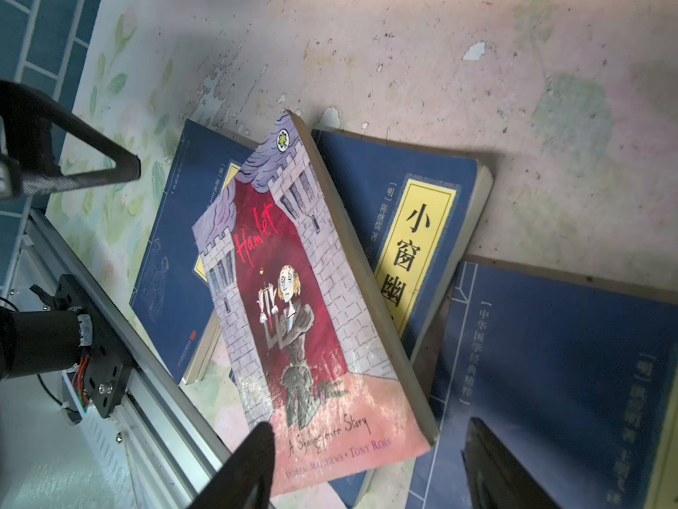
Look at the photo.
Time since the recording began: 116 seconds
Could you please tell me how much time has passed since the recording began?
116 seconds
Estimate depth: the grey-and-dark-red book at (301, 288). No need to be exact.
Around 180 millimetres.
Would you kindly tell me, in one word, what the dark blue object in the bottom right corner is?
Book
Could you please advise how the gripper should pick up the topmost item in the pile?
Grip it gently across its spine and page edges so the cover doesn't bend or the pages fall open.
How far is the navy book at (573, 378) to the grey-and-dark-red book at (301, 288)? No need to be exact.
Around 141 millimetres.
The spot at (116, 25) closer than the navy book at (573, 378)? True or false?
False.
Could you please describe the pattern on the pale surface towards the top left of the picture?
It has a faded print of green leaves on a pale background.
